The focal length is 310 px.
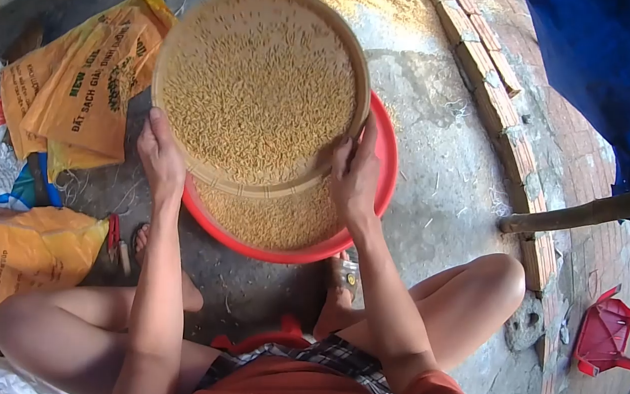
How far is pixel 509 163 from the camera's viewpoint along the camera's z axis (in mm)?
839

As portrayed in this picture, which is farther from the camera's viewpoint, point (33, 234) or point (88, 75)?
point (88, 75)

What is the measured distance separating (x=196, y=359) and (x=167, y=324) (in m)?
0.105

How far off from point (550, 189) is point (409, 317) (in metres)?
0.960

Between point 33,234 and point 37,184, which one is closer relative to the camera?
point 33,234

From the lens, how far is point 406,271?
751 millimetres

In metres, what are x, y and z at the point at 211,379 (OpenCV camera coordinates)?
(-0.136, 0.265, 0.368)

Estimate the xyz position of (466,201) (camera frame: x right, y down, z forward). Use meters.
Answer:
(0.447, 0.019, 0.829)

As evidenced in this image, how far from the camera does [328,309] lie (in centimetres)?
61.5

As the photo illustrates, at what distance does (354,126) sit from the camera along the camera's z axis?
391mm

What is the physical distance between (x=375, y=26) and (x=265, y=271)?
820mm

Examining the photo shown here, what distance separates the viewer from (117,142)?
60.3 cm

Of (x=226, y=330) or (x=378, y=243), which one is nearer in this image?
(x=378, y=243)

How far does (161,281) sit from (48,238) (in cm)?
35.4

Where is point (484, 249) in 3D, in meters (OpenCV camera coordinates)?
(0.508, 0.157, 0.808)

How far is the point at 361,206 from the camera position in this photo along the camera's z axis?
380 mm

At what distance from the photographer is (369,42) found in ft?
2.872

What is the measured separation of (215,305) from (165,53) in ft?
1.756

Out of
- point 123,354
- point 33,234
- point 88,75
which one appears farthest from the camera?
point 88,75

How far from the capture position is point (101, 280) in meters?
0.590

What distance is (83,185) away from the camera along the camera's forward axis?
61.1 cm

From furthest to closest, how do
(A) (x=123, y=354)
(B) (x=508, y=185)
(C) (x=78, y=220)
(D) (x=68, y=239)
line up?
(B) (x=508, y=185), (C) (x=78, y=220), (D) (x=68, y=239), (A) (x=123, y=354)

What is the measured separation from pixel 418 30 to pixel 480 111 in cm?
34.9
